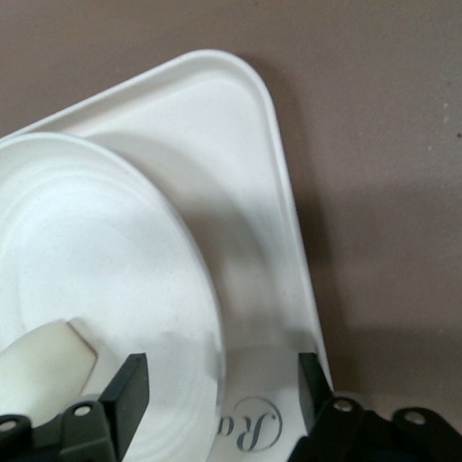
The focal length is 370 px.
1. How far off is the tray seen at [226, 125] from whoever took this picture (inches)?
6.4
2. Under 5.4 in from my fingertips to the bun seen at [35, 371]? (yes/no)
yes
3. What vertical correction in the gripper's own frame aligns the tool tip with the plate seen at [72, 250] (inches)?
up 1.8
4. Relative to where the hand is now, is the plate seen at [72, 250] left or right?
left
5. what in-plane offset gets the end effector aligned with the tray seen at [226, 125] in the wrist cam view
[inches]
right 0.1, up 4.2
